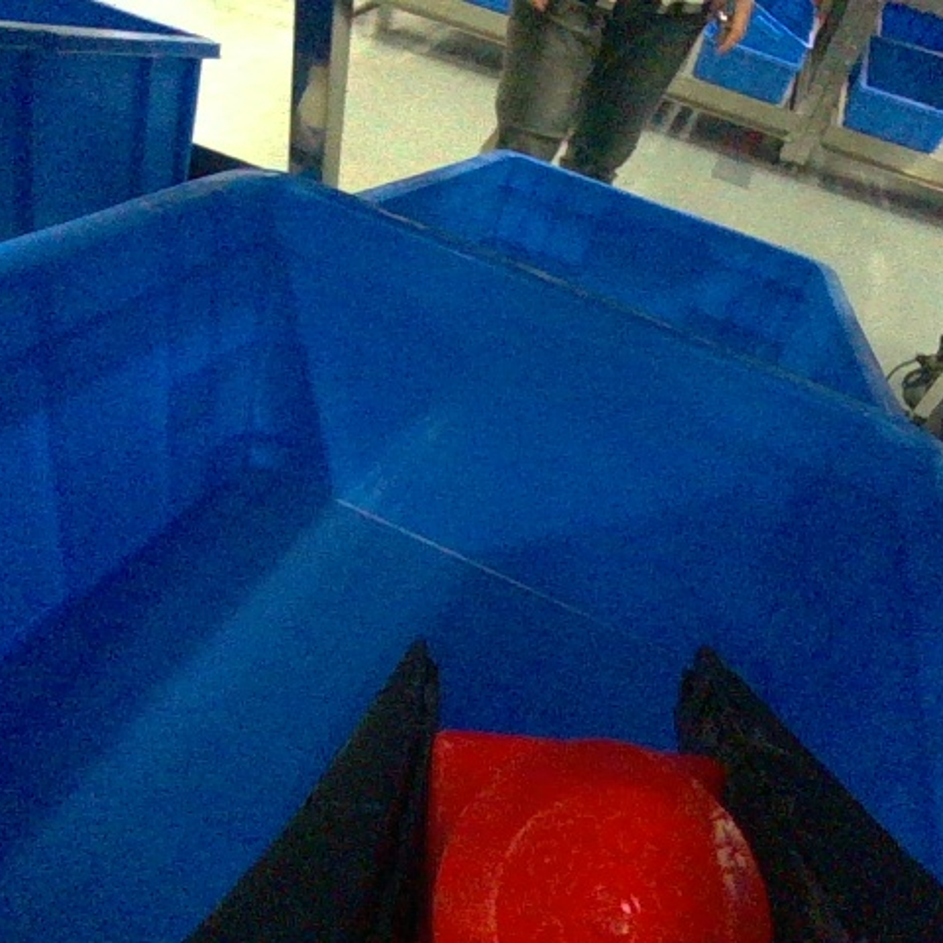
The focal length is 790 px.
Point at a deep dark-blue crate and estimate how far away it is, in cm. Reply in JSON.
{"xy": [140, 492], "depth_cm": 35.3}
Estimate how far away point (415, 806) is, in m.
0.07
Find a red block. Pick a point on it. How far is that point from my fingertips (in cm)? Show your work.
Where the fingertips would meet: pixel (555, 668), depth ≈ 10.1 cm
Red block: pixel (582, 847), depth ≈ 6.5 cm
Ahead = object depth − fingertip depth = 6.5 − 10.1 = -3.6 cm
Right of the fingertips ≈ -0.1 cm
Down from the fingertips ≈ 0.7 cm
Distance = √(ahead² + right² + down²) = √((-3.6)² + (-0.1)² + 0.7²) = 3.7 cm
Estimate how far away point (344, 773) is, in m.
0.07
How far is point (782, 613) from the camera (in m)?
0.37
